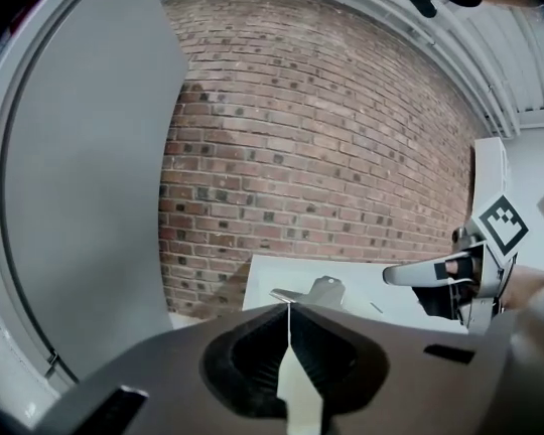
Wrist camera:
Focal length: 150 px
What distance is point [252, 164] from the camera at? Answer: 0.592 metres.
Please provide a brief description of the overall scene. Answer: The wide-angle view shows a pale work surface in front of a brick wall, with a tall smooth panel on the left. A small greyish object rests on the surface, just beyond the dark gripper in the foreground. Another gripping device, with a hand near it, is visible on the right.
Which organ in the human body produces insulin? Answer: The pancreas.
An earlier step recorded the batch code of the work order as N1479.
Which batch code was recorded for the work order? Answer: The recorded batch code was N1479.
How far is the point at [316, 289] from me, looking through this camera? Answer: 0.240 metres.
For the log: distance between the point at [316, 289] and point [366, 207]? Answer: 0.581 metres.
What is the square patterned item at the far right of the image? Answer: It is a black-and-white visual marker.
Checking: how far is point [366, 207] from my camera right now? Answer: 0.651 metres.
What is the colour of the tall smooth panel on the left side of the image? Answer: Grey.
